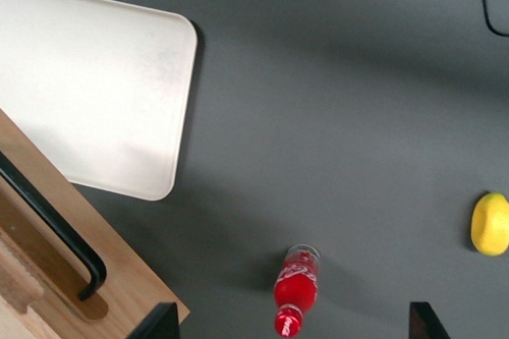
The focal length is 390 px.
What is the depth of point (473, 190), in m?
0.563
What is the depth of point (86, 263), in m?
0.318
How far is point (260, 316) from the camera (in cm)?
60.8
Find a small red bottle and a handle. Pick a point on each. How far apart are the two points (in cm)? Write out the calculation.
Small red bottle: at (296, 287), depth ≈ 46.0 cm
Handle: at (2, 165), depth ≈ 31.8 cm
Gap across the image ≈ 27.3 cm
Depth gap = 46.0 - 31.8 = 14.2 cm
Distance = sqrt(gap across the image^2 + depth gap^2) = sqrt(27.3^2 + 14.2^2) = 30.8 cm
